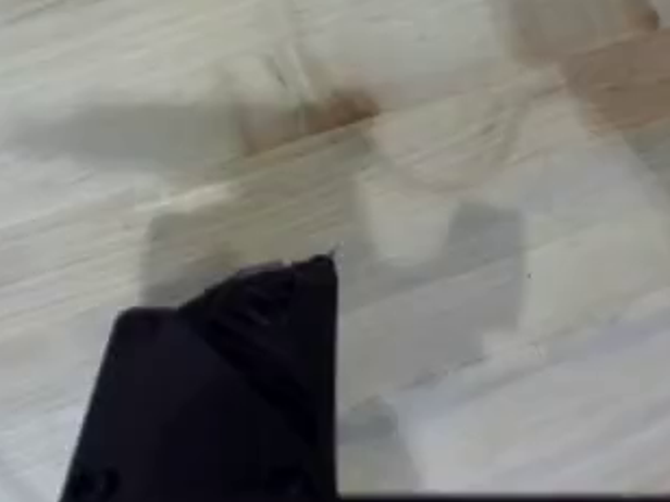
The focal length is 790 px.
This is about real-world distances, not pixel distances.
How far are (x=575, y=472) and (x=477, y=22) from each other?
249 mm

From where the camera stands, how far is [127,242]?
0.387 meters

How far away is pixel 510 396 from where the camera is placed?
428 millimetres

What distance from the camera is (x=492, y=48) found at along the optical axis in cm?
41.2

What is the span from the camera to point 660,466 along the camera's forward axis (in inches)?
17.61

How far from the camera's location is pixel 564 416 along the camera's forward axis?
1.426ft

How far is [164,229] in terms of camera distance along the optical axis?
0.390m

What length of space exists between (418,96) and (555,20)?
86 mm

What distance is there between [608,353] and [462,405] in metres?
0.087

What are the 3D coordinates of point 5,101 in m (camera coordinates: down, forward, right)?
(-0.071, 0.372, -0.156)

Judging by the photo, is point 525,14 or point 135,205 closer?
point 135,205

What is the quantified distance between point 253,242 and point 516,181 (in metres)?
0.143

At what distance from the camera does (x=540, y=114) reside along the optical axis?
0.420m

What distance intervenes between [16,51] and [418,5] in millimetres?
199

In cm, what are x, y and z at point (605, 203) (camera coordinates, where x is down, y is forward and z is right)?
(-2.6, 43.0, 14.7)

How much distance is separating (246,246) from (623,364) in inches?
8.54

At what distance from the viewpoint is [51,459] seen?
0.388 m

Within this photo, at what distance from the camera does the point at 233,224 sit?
39.5cm

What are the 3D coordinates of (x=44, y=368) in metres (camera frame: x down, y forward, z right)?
(0.056, 0.385, -0.140)

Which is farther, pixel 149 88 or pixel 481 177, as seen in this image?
pixel 481 177

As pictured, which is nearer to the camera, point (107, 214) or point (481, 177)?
point (107, 214)
